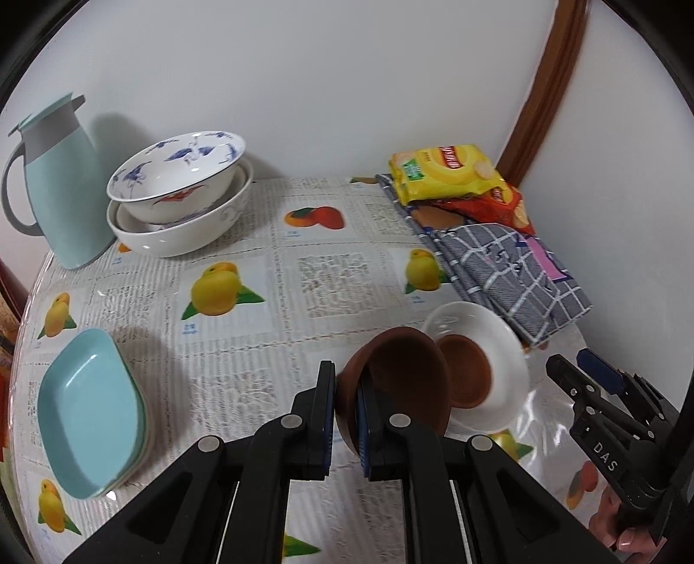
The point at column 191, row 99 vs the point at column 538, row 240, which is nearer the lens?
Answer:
The point at column 191, row 99.
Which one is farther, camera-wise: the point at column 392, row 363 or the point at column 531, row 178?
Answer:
The point at column 531, row 178.
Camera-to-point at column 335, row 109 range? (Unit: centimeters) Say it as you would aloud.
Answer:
Thirty-five centimetres.
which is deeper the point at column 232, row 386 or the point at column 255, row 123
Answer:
The point at column 255, row 123.
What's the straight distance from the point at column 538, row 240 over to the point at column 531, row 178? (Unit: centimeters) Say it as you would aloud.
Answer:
Twenty-two centimetres.
